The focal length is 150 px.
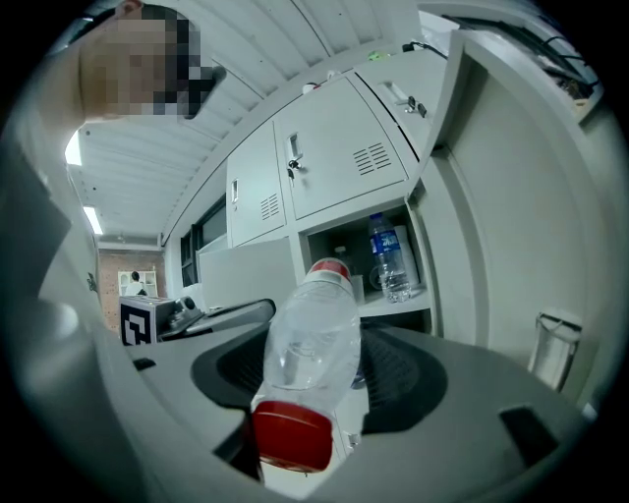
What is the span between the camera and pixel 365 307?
331 mm

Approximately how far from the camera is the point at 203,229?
2.566m

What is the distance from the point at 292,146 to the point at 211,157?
6.313ft

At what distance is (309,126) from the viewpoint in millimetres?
352

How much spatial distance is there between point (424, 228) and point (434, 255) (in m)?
0.051

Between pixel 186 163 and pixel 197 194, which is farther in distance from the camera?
pixel 197 194

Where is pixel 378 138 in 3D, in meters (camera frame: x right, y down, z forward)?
(0.139, -0.243, 0.263)

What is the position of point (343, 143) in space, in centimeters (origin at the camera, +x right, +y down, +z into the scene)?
(6.7, -24.9, 30.2)

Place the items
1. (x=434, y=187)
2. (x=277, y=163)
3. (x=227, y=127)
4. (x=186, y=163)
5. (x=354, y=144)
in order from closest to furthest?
(x=434, y=187) → (x=354, y=144) → (x=277, y=163) → (x=227, y=127) → (x=186, y=163)

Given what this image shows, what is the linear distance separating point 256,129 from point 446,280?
176.7 cm

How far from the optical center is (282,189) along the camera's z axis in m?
0.386

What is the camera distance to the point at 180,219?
91.82 inches

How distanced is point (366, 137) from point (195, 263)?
3367 millimetres

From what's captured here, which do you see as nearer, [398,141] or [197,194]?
[398,141]

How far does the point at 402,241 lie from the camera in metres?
0.440

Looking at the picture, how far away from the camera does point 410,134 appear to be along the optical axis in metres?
0.222

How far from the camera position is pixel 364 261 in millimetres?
576
